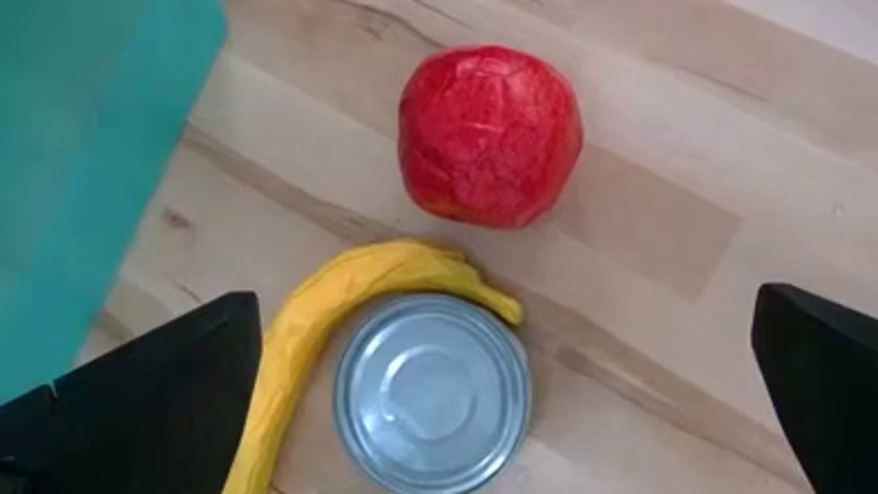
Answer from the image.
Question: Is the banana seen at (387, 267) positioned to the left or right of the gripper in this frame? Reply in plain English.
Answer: Left.

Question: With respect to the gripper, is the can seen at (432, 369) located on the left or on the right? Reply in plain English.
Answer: Left, as far as I can tell.

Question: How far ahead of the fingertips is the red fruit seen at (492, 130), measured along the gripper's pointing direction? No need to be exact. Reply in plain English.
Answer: About 17 cm.

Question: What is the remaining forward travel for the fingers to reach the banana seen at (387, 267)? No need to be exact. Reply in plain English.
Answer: Still 20 cm.

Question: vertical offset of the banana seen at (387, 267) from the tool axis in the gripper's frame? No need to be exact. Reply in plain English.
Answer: Move 8 cm down.

